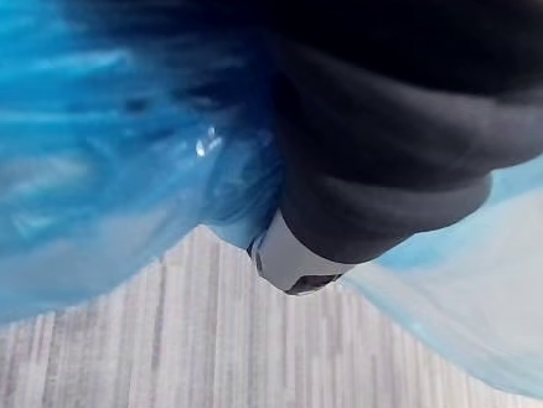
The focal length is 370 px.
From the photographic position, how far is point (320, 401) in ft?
3.040

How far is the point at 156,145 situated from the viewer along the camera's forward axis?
0.092m

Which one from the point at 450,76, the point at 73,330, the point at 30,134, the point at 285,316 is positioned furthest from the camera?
the point at 285,316

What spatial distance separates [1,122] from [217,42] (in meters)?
0.049

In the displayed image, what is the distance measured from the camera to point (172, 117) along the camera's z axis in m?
0.091

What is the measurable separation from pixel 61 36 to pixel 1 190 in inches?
1.43

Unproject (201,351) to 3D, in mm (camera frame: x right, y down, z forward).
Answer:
(-138, 291, 730)

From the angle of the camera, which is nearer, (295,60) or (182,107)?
(295,60)

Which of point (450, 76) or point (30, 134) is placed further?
point (30, 134)

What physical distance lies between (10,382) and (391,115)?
0.662 m

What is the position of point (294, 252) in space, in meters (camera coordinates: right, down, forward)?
(0.006, 0.012, 0.093)

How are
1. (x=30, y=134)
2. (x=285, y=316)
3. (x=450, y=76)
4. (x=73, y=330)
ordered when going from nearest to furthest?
1. (x=450, y=76)
2. (x=30, y=134)
3. (x=73, y=330)
4. (x=285, y=316)

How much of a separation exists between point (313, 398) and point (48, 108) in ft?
3.211

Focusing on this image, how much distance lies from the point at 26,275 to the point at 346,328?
1.036m

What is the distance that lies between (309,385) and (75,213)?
942 mm

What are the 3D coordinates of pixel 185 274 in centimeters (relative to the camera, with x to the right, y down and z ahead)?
(-16.8, 13.9, 73.4)

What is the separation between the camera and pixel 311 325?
95.0cm

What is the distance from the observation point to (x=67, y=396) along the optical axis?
0.572 meters

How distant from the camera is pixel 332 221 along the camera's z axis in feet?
0.266

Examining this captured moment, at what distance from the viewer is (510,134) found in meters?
0.062

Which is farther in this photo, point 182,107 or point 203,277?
point 203,277

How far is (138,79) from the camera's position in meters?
0.087

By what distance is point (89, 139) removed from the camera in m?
0.088
